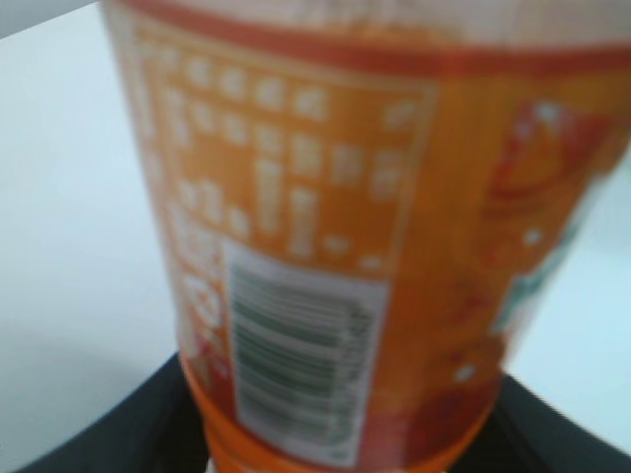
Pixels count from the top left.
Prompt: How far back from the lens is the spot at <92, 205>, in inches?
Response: Its depth is about 9.1 in.

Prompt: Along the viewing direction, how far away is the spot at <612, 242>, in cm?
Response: It's about 24.5 cm away.

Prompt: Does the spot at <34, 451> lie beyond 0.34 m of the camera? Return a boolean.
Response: false

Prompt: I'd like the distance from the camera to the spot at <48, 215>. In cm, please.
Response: Maybe 22.2 cm.

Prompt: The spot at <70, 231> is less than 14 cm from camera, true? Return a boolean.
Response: false

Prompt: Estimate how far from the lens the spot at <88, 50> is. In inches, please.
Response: Depth: 12.7 in.

